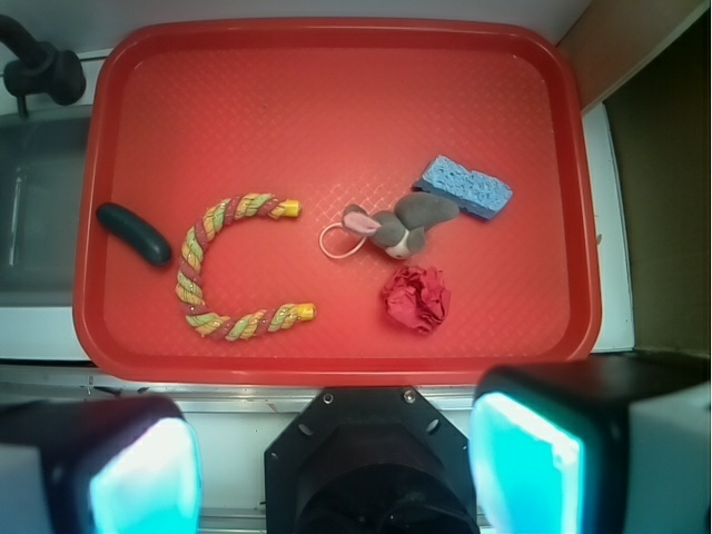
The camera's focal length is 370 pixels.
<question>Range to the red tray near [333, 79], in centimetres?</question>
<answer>30.1 centimeters</answer>
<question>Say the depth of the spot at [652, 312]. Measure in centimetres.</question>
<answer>27.6 centimeters</answer>
